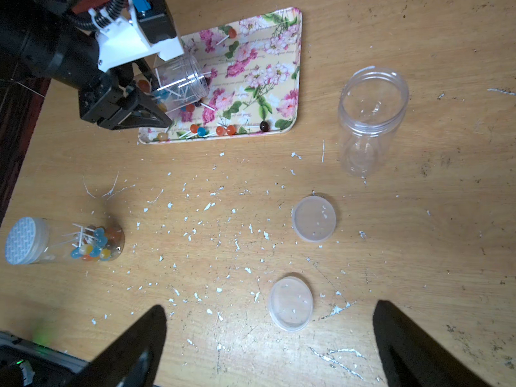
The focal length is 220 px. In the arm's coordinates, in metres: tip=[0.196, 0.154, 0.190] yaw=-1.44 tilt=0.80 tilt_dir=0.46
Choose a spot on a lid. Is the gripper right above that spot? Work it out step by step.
Lid: pixel (312, 214)
Where the gripper would land: (315, 280)
Offset right in the image ~ 0.003 m
Offset up in the image ~ 0.075 m
Image right, in the arm's axes = (cos(yaw), sin(yaw)) = (cos(-1.44), sin(-1.44)) = (0.130, -0.991)
Image up, in the arm's axes = (-sin(yaw), cos(yaw)) = (0.991, 0.130)
Move = offset right * image right + offset up * image up = 0.003 * (0.130, -0.991) + 0.075 * (0.991, 0.130) = (0.075, 0.007) m
New position = tip + move = (0.196, 0.154) + (0.075, 0.007) = (0.271, 0.161) m
Distance to move = sqrt(0.075**2 + 0.007**2) = 0.075 m
Lined up (within 0.02 m)? 0.075 >= 0.02, so no
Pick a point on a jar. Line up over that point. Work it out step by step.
Jar: pixel (375, 93)
Where the gripper would land: (315, 280)
Offset right in the image ~ 0.070 m
Offset up in the image ~ 0.148 m
Image right, in the arm's axes = (cos(yaw), sin(yaw)) = (cos(-1.44), sin(-1.44)) = (0.130, -0.991)
Image up, in the arm's axes = (-sin(yaw), cos(yaw)) = (0.991, 0.130)
Move = offset right * image right + offset up * image up = 0.070 * (0.130, -0.991) + 0.148 * (0.991, 0.130) = (0.156, -0.050) m
New position = tip + move = (0.196, 0.154) + (0.156, -0.050) = (0.352, 0.104) m
Distance to move = sqrt(0.156**2 + (-0.050)**2) = 0.164 m
Lined up before the move (within 0.02 m)? 0.164 >= 0.02, so no
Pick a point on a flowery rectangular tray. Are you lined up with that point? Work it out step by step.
Flowery rectangular tray: pixel (250, 66)
Where the gripper would land: (315, 280)
Offset right in the image ~ -0.090 m
Offset up in the image ~ 0.316 m
Image right, in the arm's axes = (cos(yaw), sin(yaw)) = (cos(-1.44), sin(-1.44)) = (0.130, -0.991)
Image up, in the arm's axes = (-sin(yaw), cos(yaw)) = (0.991, 0.130)
Move = offset right * image right + offset up * image up = -0.090 * (0.130, -0.991) + 0.316 * (0.991, 0.130) = (0.301, 0.130) m
New position = tip + move = (0.196, 0.154) + (0.301, 0.130) = (0.497, 0.284) m
Distance to move = sqrt(0.301**2 + 0.130**2) = 0.328 m
Lined up (within 0.02 m)? 0.328 >= 0.02, so no
